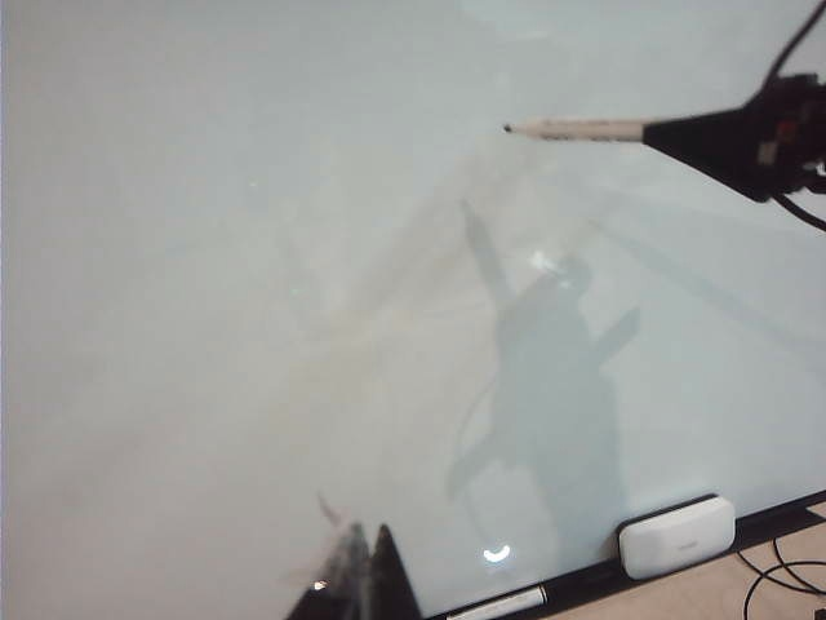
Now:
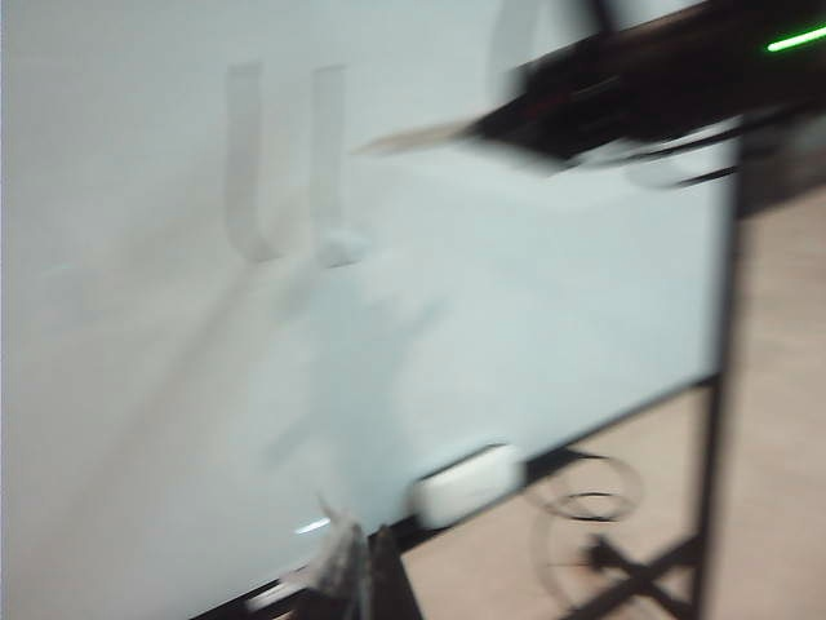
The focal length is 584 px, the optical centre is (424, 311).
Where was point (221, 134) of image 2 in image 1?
[449, 177]
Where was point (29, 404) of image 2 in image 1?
[283, 412]
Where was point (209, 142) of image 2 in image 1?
[438, 184]
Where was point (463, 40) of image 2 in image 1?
[691, 66]
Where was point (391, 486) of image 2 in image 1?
[595, 525]
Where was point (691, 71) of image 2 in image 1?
moved
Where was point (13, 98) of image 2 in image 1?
[287, 155]
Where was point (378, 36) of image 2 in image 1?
[600, 72]
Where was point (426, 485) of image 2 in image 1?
[633, 529]
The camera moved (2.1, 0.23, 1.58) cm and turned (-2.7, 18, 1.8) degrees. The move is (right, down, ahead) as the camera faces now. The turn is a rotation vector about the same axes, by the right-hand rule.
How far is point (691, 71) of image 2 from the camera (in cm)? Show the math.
Match in image 1: it moved, so can't triangulate
Estimated depth: about 27.0 cm
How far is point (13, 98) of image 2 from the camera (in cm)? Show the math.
Match in image 1: (287, 155)
Lens distortion: small
With the camera's turn undone = (287, 155) rotated by (2.7, -18, -1.8) degrees = (60, 109)
Disparity in x = 60 - 13 = 47 px
Pixels from centre = 60 - 424 = -364 px
Depth = (focal length * move right - pixels from centre * move ahead) / disparity = (584 * 2.1 - (-364) * 1.58) / 47 = (1226.4 - (-575.12)) / 47 = 1801.52 / 47 = 38.3 cm
